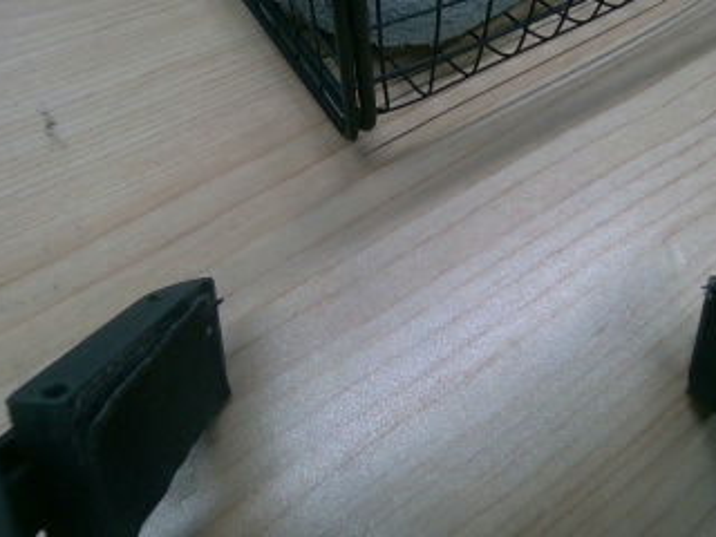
Checking the spot at (213, 242) against the spot at (667, 509), the farther from the camera turns out to be the spot at (213, 242).
Measured from the camera, the spot at (663, 296) is 102 millimeters away.
The spot at (168, 245) sits 121 millimeters from the camera.
The range from the camera to the spot at (381, 309) is 108 millimeters.
The distance separating the spot at (627, 377) and the spot at (213, 242) is roughly 98 millimeters.
The spot at (627, 377) sits 95 millimeters from the camera.
From the look of it, the spot at (229, 450) is 98 millimeters from the camera.
